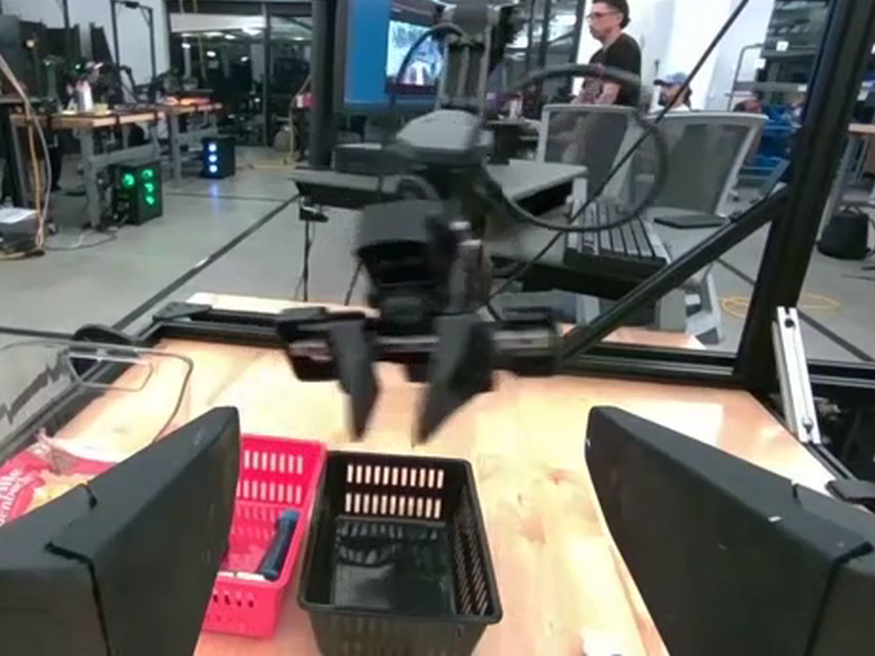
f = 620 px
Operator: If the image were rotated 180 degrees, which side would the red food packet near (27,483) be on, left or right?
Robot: right
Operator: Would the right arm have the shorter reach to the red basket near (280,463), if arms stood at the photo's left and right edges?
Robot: no
